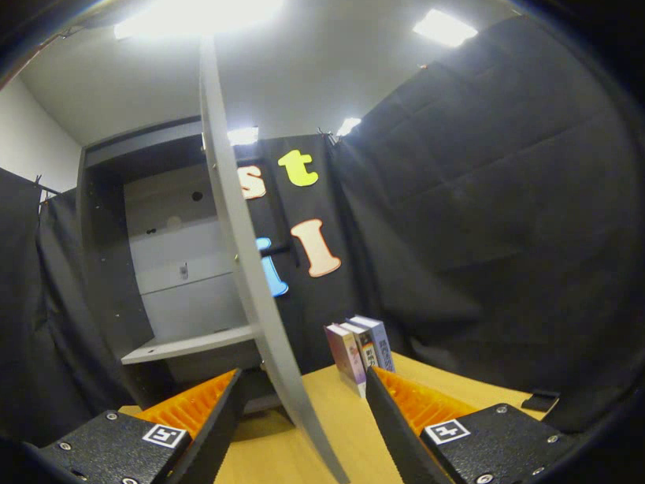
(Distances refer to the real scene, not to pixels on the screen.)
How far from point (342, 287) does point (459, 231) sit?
600 mm

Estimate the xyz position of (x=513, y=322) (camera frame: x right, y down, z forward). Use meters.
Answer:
(0.662, 0.291, 0.663)

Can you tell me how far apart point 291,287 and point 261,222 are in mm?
375

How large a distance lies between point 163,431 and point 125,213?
0.90 metres

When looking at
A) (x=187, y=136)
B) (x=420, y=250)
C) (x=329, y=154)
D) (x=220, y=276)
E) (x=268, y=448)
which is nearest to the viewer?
(x=268, y=448)

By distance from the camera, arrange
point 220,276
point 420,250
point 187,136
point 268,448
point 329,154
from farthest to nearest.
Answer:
point 329,154 > point 420,250 > point 220,276 > point 187,136 > point 268,448

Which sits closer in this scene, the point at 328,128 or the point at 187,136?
the point at 187,136

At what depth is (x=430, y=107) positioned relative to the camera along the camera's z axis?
770 millimetres

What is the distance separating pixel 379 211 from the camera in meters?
1.18

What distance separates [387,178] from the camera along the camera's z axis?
1.08m

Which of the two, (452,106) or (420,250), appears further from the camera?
(420,250)

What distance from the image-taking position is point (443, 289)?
3.045ft

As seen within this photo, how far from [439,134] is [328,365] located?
117.8 centimetres

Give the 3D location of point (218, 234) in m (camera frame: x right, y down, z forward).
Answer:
(-0.331, -0.032, 0.780)

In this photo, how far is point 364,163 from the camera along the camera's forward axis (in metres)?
1.21

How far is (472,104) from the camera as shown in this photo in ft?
2.04

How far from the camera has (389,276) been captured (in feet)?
3.75

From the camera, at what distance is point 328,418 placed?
50.4cm

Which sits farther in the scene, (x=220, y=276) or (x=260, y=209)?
(x=260, y=209)

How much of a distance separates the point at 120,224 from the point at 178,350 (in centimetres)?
51.5

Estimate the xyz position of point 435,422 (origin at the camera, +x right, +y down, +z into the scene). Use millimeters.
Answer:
(48, 81, 71)

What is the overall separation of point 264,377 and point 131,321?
0.41m

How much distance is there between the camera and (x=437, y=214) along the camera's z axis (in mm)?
897
